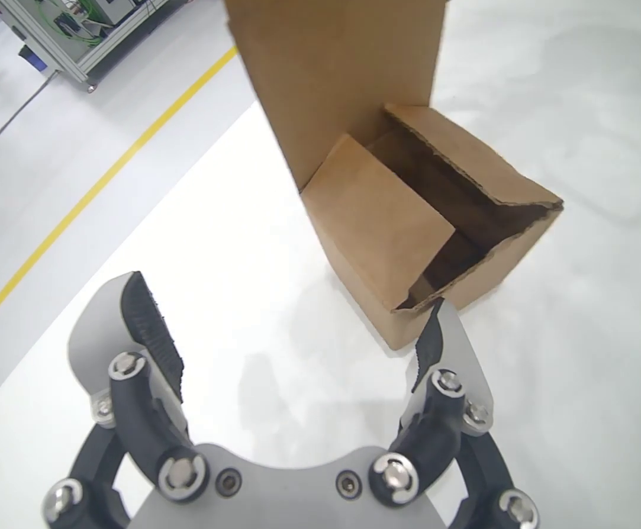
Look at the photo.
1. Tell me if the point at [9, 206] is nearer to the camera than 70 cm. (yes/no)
no
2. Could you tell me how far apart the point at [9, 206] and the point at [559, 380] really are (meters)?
approximately 2.817 m
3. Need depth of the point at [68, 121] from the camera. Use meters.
approximately 1.915 m
